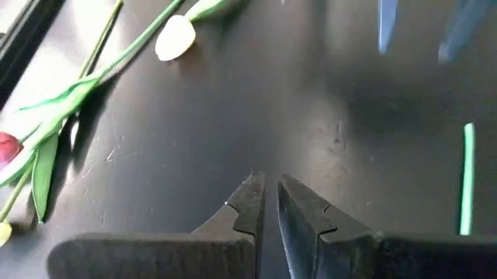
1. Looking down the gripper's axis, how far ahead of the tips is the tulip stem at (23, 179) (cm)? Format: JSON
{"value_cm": 10.7}
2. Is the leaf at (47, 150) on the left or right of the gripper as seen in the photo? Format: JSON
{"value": "left"}
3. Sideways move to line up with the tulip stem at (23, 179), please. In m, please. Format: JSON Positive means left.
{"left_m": 0.220}
